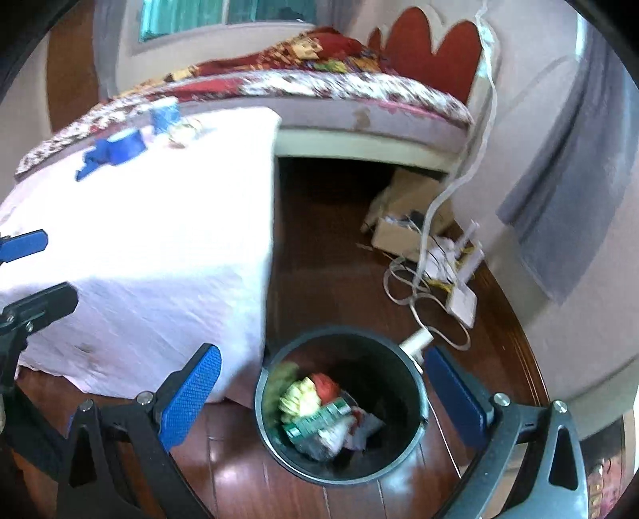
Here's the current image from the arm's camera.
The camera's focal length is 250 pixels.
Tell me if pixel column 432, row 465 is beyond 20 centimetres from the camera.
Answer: yes
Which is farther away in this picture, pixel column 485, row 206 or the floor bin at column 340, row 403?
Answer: pixel column 485, row 206
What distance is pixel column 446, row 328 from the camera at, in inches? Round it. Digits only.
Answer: 26
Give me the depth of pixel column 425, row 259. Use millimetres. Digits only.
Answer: 792
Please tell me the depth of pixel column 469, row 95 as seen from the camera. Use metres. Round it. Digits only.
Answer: 0.61
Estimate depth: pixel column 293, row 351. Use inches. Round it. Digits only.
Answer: 14
